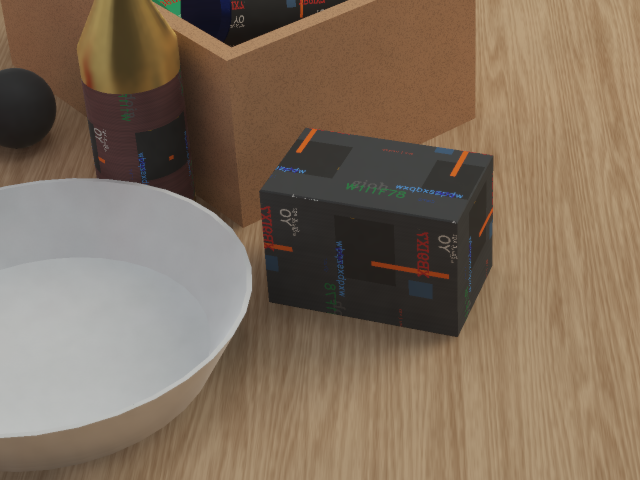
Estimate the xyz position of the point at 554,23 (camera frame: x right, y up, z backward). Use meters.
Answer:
(0.180, 0.166, -1.220)

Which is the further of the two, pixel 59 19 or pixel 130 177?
pixel 59 19

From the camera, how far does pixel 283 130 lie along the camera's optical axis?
998mm

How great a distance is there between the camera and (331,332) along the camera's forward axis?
91.9 centimetres

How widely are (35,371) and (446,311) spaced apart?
9.22 inches

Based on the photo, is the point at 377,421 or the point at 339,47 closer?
the point at 377,421

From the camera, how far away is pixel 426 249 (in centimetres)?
88.1

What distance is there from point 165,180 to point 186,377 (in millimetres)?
198

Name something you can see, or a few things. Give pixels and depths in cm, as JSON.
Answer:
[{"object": "box", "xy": [379, 230], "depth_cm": 88.6}]

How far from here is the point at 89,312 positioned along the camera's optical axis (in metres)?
0.941

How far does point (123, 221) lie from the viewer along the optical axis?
0.981 metres

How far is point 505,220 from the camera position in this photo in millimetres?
1004

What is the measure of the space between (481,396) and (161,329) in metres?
0.192

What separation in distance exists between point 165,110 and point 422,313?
20.1cm

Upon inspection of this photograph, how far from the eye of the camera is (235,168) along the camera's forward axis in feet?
3.245

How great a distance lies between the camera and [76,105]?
1146 millimetres

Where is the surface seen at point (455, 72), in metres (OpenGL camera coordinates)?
(0.092, 0.113, -1.076)

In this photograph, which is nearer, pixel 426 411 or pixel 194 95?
pixel 426 411
